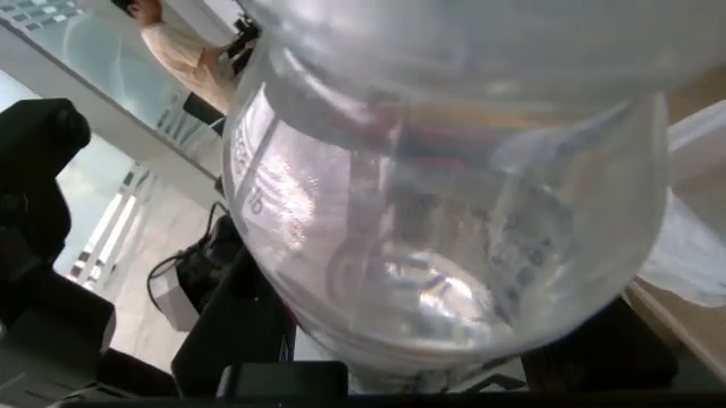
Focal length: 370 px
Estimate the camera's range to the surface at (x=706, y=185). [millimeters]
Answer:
Along the camera's viewing axis, the surface at (x=706, y=185) is 516 mm out.
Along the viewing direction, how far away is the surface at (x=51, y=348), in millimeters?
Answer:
From the viewpoint of this photo, the surface at (x=51, y=348) is 241 mm away.
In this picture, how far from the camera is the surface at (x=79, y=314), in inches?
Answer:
From the viewpoint of this photo, the surface at (x=79, y=314) is 9.9 in away.
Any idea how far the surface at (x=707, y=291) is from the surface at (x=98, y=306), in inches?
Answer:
A straight line from the surface at (x=707, y=291) to the surface at (x=98, y=306) would be 22.0 in long.
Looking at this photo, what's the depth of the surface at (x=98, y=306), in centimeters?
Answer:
In this image, the depth of the surface at (x=98, y=306) is roughly 26.3 cm.
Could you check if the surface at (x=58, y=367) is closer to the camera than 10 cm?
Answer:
No
